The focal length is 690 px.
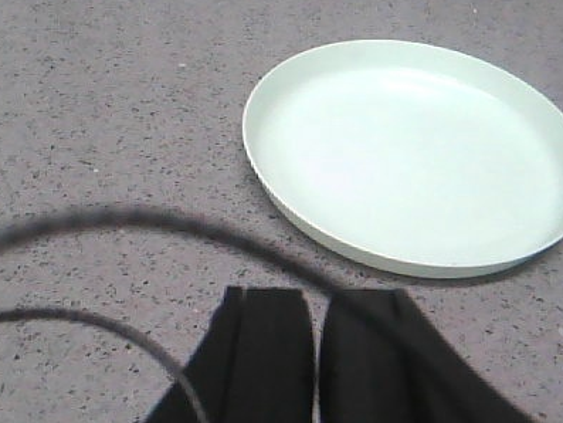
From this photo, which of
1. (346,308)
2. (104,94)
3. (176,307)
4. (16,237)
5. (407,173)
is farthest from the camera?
(104,94)

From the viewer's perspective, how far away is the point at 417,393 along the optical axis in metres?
0.090

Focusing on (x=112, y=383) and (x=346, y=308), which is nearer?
(x=346, y=308)

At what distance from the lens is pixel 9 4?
462 millimetres

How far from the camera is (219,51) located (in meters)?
0.442

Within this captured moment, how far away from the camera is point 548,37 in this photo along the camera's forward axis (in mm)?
489

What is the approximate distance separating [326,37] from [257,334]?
1.276ft

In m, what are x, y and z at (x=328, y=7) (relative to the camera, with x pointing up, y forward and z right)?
(0.147, 0.495, 0.034)

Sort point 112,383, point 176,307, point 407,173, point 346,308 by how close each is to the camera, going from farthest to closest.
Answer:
point 407,173
point 176,307
point 112,383
point 346,308

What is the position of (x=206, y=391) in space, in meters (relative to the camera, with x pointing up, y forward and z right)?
(-0.022, 0.088, -0.009)

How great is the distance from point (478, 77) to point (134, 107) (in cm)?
20.6

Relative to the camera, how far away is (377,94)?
1.364 ft

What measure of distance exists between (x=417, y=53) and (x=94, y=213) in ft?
0.719

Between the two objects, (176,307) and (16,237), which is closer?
(176,307)

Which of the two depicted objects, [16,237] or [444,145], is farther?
[444,145]

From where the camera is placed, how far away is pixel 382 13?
19.48 inches

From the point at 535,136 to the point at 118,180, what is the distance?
9.06 inches

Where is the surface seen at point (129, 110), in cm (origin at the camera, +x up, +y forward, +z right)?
(5.7, 39.2, -8.5)

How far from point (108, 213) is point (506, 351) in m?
0.191

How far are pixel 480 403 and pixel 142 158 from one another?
30.2 cm

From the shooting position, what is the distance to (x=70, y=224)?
329mm

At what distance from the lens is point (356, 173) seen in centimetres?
36.5

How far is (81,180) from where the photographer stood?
35.0cm
